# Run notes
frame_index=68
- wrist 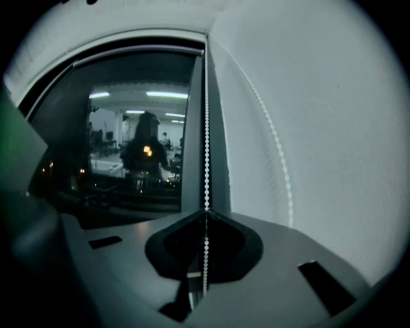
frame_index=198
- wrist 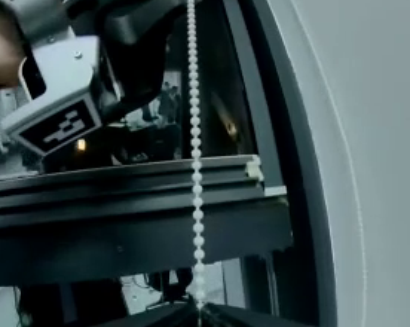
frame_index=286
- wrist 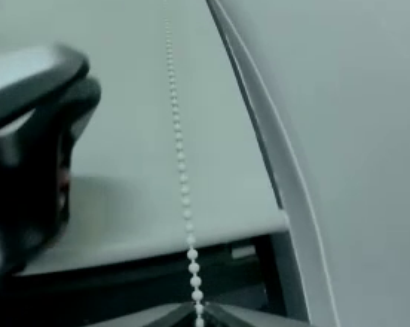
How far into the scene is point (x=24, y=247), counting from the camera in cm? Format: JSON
{"answer_cm": 9}
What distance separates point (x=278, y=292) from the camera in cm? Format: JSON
{"answer_cm": 23}
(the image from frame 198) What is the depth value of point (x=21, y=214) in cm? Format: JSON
{"answer_cm": 20}
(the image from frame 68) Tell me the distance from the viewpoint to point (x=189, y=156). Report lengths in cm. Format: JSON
{"answer_cm": 15}
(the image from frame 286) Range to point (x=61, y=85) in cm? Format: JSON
{"answer_cm": 9}
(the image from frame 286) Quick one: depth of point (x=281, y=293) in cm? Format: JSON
{"answer_cm": 23}
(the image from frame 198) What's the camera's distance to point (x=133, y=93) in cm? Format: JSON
{"answer_cm": 17}
